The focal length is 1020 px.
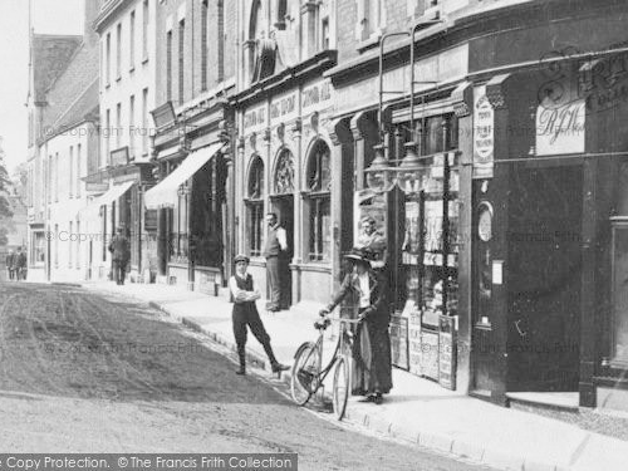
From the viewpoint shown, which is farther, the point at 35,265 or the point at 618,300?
the point at 35,265

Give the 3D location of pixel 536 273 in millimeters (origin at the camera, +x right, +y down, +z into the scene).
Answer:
(2426, 410, 11019)

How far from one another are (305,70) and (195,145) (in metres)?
9.96

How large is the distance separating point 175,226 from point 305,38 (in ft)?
42.6

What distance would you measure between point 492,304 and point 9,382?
17.6 ft

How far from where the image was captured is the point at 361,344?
36.8 feet

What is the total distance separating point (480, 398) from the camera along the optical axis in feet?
36.6

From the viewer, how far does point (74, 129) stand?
46680 mm

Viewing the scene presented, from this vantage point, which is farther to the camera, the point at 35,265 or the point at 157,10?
the point at 35,265

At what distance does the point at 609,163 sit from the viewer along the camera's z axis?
9.61 m

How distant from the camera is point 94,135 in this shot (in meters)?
43.7

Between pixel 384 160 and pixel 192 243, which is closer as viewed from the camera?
pixel 384 160

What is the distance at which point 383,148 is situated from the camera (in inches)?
572

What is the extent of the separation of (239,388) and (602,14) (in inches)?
228

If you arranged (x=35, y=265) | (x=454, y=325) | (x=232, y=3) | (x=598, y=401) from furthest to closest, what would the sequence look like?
(x=35, y=265), (x=232, y=3), (x=454, y=325), (x=598, y=401)

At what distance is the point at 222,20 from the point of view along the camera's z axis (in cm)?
2609

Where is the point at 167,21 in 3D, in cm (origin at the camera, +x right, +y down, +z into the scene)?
(-455, -665, 3173)

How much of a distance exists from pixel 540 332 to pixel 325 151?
312 inches

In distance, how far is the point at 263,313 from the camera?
20.8 m

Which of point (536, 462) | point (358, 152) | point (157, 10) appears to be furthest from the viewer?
point (157, 10)

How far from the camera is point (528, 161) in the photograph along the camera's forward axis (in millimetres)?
10819

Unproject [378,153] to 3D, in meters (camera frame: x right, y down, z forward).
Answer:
(0.88, -1.11, 13.84)

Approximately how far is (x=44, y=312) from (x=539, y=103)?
513 inches
